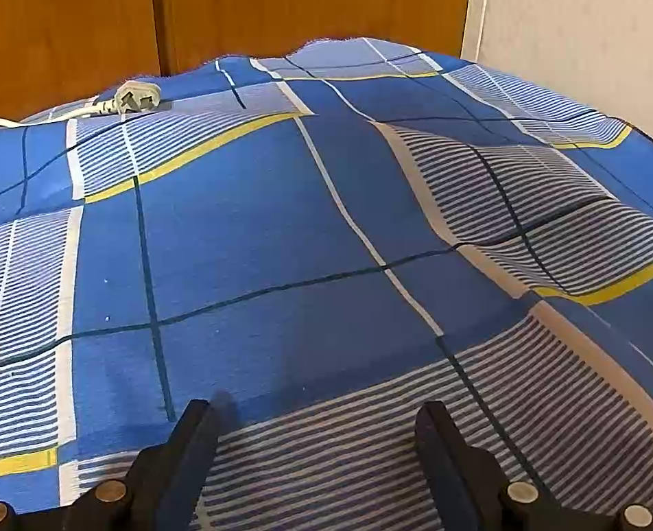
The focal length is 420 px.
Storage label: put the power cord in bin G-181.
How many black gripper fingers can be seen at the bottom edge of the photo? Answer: Two fingers
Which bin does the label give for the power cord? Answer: Bin G-181
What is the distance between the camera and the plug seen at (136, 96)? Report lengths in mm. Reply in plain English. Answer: Maybe 284 mm.
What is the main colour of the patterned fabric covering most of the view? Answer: The fabric is mainly blue.
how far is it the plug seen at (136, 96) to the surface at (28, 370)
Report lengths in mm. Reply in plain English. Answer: Close to 235 mm.
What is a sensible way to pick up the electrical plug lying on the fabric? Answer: Grip it by its solid body rather than pulling on the cord.
